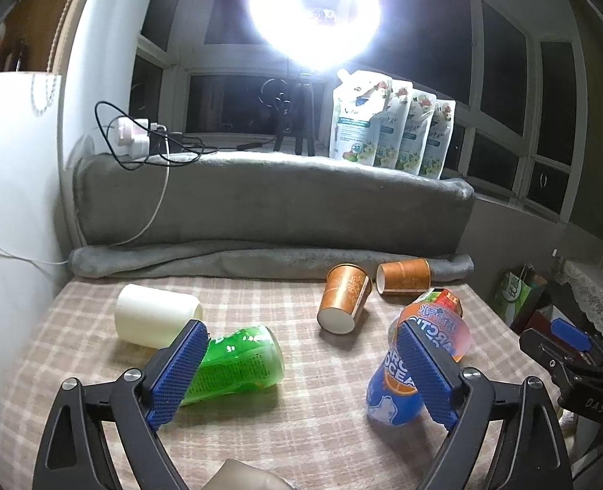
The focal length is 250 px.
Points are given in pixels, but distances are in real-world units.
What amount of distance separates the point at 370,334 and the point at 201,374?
0.238 m

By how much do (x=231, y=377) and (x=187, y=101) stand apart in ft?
3.833

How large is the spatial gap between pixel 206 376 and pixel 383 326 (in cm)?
26.3

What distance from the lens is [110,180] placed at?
33.6 cm

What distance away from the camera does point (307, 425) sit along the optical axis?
0.664 feet

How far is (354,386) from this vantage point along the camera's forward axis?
253 millimetres

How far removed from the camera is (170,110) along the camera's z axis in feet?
2.956

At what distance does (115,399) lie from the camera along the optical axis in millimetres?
49

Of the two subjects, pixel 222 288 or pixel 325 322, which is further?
pixel 222 288

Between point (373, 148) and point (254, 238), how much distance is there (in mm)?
321

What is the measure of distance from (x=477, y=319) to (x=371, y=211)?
292 mm

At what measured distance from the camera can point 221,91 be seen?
3.157 ft

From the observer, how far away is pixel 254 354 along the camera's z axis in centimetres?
21.4

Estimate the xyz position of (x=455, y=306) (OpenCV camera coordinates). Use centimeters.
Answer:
(20.6, 8.2, 28.6)

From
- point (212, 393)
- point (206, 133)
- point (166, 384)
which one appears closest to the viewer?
point (166, 384)

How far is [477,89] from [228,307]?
1.700 meters

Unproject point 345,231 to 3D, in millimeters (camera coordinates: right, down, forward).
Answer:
(80, -25, 460)

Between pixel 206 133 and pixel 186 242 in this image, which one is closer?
pixel 186 242

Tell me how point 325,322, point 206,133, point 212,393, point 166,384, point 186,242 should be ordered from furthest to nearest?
1. point 206,133
2. point 186,242
3. point 325,322
4. point 212,393
5. point 166,384

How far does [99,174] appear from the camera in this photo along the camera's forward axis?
1.069 feet

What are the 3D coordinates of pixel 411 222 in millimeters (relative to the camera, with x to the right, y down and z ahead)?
(221, -47, 473)

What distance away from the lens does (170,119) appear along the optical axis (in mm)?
917

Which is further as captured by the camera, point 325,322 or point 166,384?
point 325,322
